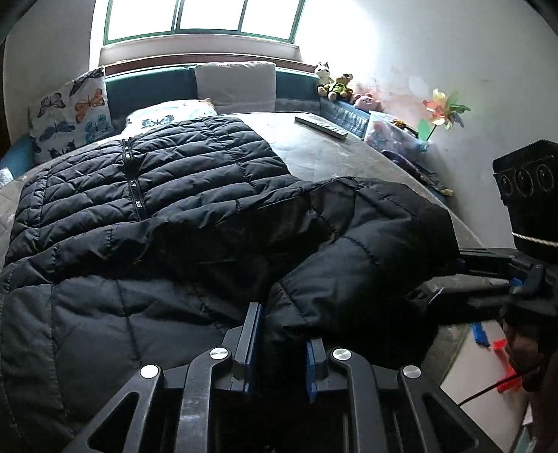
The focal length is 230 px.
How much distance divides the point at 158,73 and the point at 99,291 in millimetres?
1675

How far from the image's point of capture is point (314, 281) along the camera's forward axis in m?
0.110

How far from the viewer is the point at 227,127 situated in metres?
0.325

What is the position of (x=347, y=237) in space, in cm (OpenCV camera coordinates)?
(4.0, 0.6, 13.3)

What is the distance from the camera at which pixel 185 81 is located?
1.310 m

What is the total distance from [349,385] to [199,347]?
0.091m

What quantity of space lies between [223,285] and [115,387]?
0.098 m

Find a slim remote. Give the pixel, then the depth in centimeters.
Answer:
[321,126], 53.2 centimeters

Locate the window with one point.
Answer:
[202,13]

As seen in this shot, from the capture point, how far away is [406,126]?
1311 millimetres

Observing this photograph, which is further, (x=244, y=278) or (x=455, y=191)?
(x=455, y=191)

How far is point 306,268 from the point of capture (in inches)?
4.79

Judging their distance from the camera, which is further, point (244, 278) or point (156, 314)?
point (244, 278)

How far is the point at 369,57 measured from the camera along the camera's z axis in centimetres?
152.2

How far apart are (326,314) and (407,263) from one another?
0.060 meters

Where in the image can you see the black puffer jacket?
(149, 212)

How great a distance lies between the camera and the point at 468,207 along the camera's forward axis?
120.0cm

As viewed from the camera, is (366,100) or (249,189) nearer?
(249,189)

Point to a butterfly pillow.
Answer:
(69, 114)

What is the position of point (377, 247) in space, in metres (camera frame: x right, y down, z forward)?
(0.053, 0.011, 0.118)

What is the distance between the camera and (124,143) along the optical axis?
0.868ft

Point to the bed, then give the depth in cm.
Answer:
[338, 152], 44.7 cm

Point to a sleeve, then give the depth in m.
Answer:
(357,250), 0.119 m
